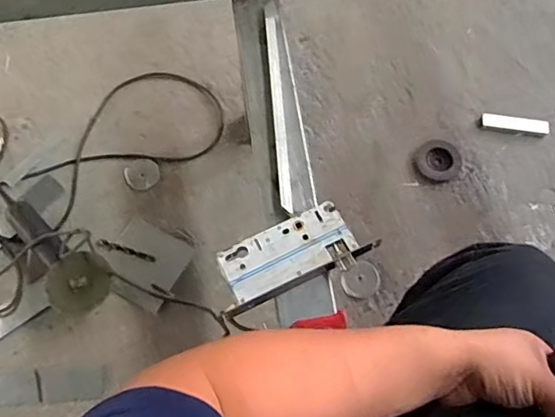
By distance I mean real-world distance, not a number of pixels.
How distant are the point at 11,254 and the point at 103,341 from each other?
0.271 meters

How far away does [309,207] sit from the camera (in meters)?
0.765

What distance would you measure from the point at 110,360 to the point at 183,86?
2.056 feet

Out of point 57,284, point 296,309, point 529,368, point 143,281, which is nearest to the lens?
point 529,368

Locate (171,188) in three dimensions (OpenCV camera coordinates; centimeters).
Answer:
(-22.8, -4.4, 115.9)

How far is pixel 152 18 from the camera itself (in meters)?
1.327

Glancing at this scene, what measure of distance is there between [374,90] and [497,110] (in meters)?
0.286

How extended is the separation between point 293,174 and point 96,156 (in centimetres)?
57.7

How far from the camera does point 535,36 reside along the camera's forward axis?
4.282ft

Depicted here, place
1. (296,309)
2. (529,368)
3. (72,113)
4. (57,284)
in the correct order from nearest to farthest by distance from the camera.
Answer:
1. (529,368)
2. (296,309)
3. (57,284)
4. (72,113)

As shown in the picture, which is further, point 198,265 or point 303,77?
point 303,77

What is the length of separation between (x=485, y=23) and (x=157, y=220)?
3.022ft

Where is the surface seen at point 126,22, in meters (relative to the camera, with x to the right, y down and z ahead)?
(-0.369, -0.455, 1.318)

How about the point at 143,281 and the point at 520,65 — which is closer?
the point at 143,281

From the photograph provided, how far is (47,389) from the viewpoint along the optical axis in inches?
39.15

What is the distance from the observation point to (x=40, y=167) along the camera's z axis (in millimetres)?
1160

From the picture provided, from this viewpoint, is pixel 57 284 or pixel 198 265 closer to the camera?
pixel 57 284

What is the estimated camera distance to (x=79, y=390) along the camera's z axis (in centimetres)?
99.7

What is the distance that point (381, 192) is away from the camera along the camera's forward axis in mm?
1157

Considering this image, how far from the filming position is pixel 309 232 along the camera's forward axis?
28.67 inches

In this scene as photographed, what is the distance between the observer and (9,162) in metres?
1.158

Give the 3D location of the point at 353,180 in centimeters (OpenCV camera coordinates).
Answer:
(16.5, -6.0, 116.4)

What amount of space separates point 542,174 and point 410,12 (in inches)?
20.20
